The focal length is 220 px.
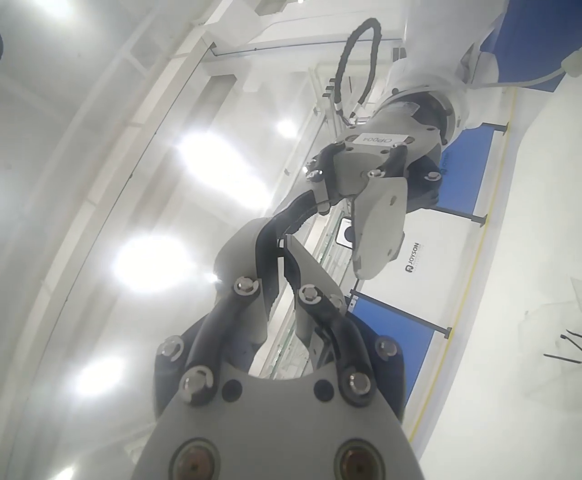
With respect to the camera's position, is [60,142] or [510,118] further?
[60,142]

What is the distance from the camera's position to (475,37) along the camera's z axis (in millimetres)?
177

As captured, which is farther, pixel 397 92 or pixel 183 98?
pixel 183 98

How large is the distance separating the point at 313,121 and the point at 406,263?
4.206 m

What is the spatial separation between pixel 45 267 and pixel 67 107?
11.889 feet

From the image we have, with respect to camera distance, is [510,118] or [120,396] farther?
[120,396]

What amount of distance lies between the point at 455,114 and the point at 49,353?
7.229m

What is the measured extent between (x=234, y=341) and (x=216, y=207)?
20.342 feet

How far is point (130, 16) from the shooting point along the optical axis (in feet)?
15.346

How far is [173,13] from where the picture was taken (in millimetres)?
5132

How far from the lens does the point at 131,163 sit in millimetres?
5040

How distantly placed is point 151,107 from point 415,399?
7380 mm

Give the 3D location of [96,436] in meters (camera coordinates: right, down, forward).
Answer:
(-4.463, 4.709, 4.625)

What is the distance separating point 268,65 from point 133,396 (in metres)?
8.974

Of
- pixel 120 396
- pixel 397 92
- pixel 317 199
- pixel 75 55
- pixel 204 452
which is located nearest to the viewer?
pixel 204 452

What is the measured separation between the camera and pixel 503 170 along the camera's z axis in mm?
2441

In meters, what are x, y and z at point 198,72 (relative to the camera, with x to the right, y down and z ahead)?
(-2.394, -4.716, 5.888)

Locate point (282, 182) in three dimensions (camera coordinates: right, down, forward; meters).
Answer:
(-0.017, -1.353, 5.202)

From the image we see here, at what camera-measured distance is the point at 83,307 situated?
490.1 centimetres

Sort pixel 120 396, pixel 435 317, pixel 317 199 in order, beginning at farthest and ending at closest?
pixel 120 396 > pixel 435 317 > pixel 317 199

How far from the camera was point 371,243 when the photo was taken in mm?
131

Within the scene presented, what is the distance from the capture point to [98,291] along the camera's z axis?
523.1 cm

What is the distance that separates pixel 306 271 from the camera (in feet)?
0.344
